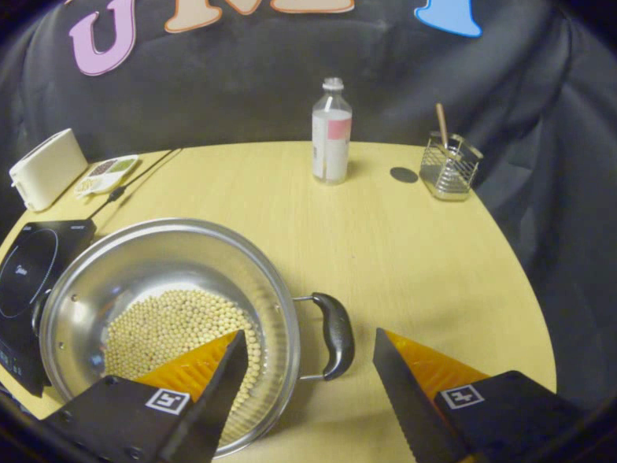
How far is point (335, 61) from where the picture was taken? 38.1cm
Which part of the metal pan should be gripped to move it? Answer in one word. Handle
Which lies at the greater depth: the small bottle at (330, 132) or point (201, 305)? the small bottle at (330, 132)
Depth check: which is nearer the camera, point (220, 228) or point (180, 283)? point (220, 228)
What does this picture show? A two-jawed gripper is held over a wooden table with a large metal pan of small, round, pale beans and a few other kitchen items on it.
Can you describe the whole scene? A light wooden table stands in front of a dark cloth backdrop with colorful letters on it. On the table are a wide metal pan holding small, round, pale beans, a black hot plate, a whitish toaster, a bottle and a small wire basket. The black and orange jaws of a gripper reach in from the bottom of the view.
